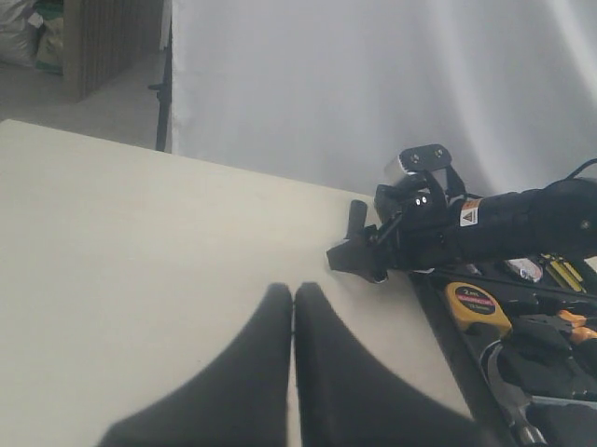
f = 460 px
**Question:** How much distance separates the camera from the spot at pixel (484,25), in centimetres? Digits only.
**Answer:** 63.4

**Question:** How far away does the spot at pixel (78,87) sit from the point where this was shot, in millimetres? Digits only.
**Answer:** 2018

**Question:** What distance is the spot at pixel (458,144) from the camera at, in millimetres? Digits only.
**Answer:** 695

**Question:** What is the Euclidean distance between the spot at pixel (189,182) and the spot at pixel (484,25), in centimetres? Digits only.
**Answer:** 45.1

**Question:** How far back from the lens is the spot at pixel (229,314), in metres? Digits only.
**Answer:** 0.370

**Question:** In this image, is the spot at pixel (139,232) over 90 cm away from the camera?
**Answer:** No

